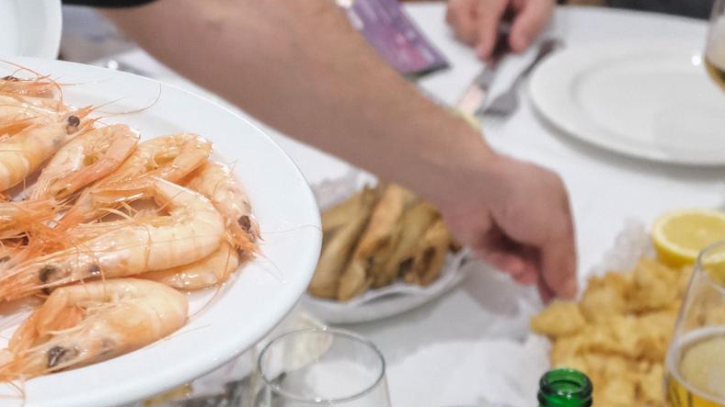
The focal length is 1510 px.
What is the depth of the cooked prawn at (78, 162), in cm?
108.8
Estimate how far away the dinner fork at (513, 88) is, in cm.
191.9
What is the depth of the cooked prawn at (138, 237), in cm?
98.2
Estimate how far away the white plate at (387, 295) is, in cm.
147.8
